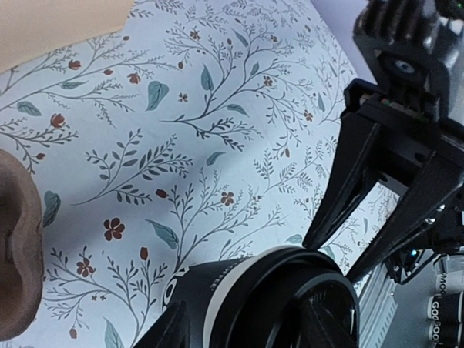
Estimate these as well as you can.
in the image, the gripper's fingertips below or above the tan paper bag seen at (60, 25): Below.
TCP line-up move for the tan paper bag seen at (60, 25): Left by 14.0cm, up by 13.3cm.
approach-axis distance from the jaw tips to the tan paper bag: 11.5cm.
